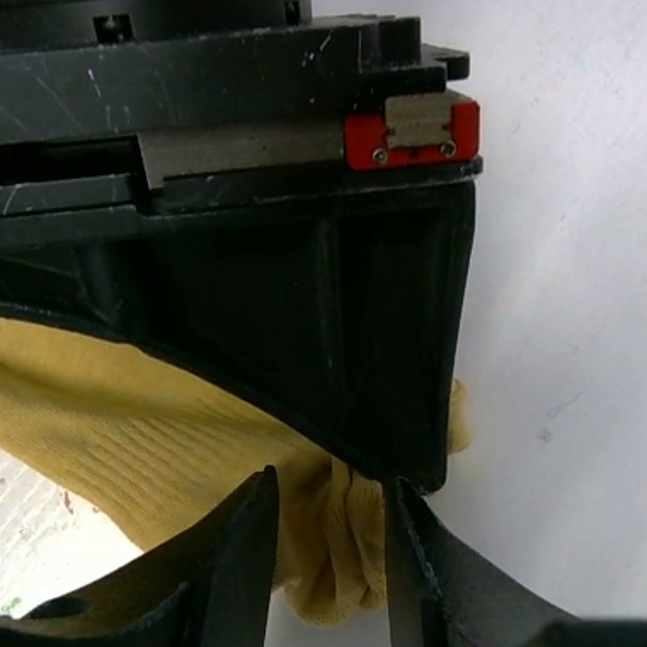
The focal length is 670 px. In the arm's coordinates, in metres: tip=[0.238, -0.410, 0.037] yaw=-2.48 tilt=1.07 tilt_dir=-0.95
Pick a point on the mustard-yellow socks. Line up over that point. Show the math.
Mustard-yellow socks: at (53, 416)
Spot straight below the gripper: (328, 495)
Offset right in the picture ≈ -0.066 m
Offset up in the picture ≈ 0.017 m
Picture right, in the arm's axes = (cos(yaw), sin(yaw)) = (cos(-2.48), sin(-2.48)) = (-0.789, -0.614)
Picture up, in the arm's axes = (-sin(yaw), cos(yaw)) = (0.614, -0.789)
Move = offset right * picture right + offset up * picture up = -0.066 * (-0.789, -0.614) + 0.017 * (0.614, -0.789) = (0.063, 0.027) m
Goal = tip + move = (0.238, -0.410) + (0.063, 0.027) = (0.301, -0.383) m
Distance to move = sqrt(0.063^2 + 0.027^2) = 0.069 m
Lined up before moving (within 0.02 m)? 0.069 >= 0.02, so no
